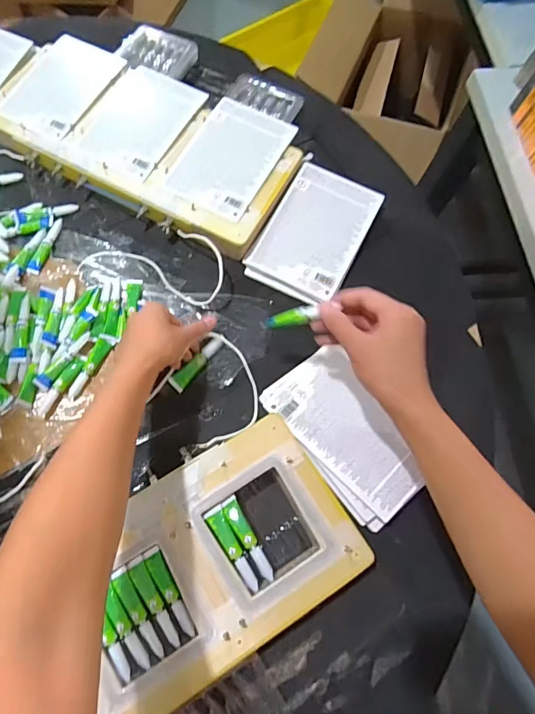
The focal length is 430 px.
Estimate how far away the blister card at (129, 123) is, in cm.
58.6
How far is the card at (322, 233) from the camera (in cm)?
55.4
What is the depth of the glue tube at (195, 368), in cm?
50.6
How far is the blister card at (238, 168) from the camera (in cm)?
56.4
